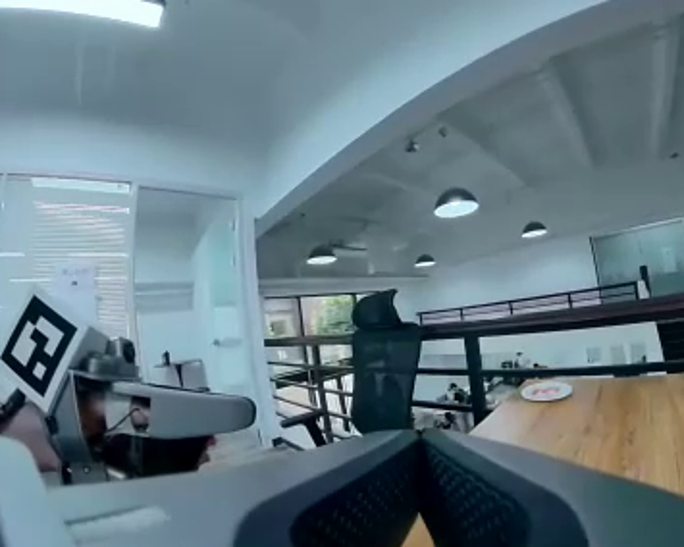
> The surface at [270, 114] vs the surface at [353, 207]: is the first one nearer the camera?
yes
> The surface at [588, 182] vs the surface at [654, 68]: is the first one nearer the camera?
no
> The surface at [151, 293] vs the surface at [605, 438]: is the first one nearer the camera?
no
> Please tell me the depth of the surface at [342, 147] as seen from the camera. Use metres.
1.86 metres
